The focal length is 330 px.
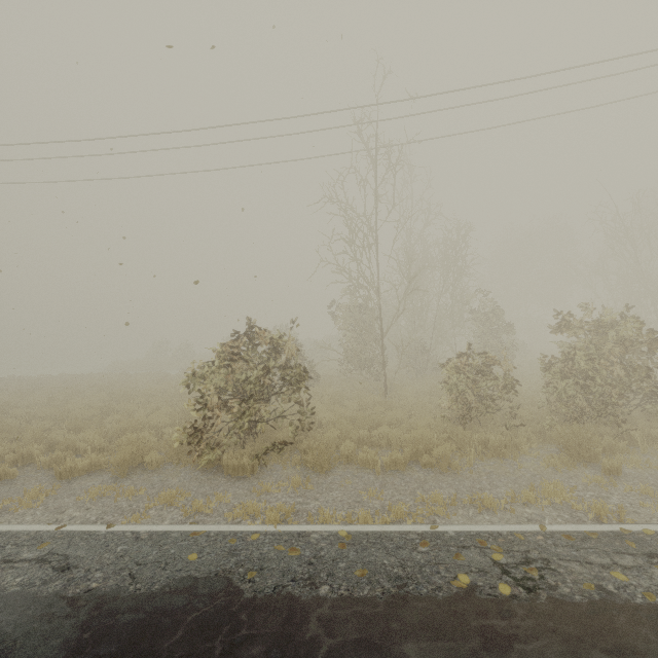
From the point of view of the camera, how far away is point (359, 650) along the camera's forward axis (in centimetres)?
279

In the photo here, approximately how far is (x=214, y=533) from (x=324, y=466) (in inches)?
100

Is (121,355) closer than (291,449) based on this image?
No

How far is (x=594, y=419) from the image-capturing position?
8.21 m

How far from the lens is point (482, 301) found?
17516 millimetres

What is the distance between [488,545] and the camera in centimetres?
414

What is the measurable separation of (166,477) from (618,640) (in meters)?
7.25

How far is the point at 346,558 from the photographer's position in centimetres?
398

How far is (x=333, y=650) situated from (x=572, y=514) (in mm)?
4237

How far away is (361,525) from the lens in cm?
471

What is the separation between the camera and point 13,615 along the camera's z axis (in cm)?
331

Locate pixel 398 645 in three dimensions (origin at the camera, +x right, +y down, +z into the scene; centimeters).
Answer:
(60, 271, 282)

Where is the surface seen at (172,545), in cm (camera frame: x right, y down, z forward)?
(-210, 290, 440)

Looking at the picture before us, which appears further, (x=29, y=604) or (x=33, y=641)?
(x=29, y=604)

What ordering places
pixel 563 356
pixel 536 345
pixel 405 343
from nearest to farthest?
pixel 563 356
pixel 405 343
pixel 536 345

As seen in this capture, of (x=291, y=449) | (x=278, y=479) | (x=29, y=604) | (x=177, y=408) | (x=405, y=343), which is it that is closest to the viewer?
(x=29, y=604)

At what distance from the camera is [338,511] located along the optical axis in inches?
211

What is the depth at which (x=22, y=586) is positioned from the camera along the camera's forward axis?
372 cm

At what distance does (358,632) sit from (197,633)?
1.47 meters

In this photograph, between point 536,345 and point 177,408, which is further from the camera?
point 536,345

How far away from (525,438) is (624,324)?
417 centimetres

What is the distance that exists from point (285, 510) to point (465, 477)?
3.51 meters
